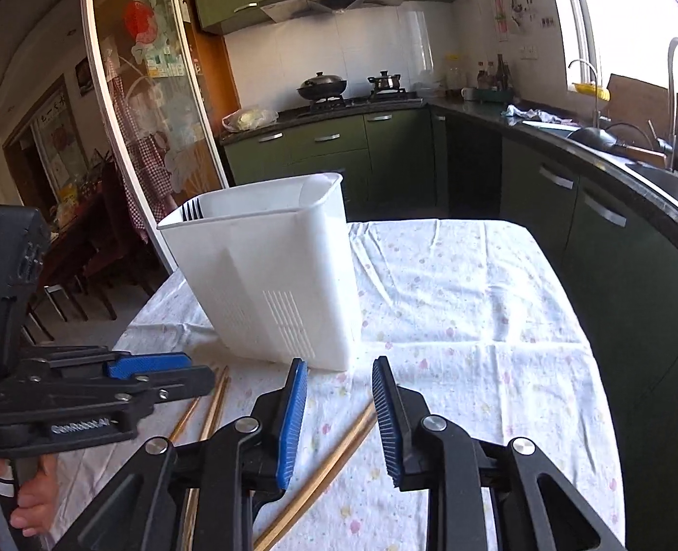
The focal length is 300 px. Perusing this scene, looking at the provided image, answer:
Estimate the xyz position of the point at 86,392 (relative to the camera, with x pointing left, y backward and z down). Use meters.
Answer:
(0.103, -0.082, 0.045)

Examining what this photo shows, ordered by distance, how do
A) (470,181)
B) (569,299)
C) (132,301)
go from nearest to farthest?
(569,299), (470,181), (132,301)

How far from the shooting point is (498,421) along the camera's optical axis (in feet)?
0.62

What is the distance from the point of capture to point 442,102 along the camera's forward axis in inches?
56.18

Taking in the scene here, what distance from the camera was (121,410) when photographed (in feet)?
0.29

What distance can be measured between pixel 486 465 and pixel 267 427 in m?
0.06

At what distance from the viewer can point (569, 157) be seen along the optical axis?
0.48m

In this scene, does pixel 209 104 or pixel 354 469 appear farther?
pixel 209 104

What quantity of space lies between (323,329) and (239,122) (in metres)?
1.83

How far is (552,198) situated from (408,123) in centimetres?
121.5

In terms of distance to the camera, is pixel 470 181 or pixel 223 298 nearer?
pixel 223 298

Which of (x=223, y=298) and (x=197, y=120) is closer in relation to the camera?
(x=223, y=298)

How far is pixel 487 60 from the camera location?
1.37 meters

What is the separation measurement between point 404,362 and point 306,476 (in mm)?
127

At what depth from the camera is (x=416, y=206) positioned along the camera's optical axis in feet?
6.34

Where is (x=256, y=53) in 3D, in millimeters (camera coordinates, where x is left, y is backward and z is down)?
(607, -1741, -1687)

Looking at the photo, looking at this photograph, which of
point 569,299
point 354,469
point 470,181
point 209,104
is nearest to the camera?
point 354,469

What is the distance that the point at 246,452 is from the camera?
6.6 cm

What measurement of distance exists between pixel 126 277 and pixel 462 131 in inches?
105.71

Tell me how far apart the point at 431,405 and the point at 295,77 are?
232.8 centimetres

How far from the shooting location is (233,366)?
284 mm

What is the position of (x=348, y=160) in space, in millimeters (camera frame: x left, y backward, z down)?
(-58, -1745, -705)

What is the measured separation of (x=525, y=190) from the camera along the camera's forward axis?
73.7 cm
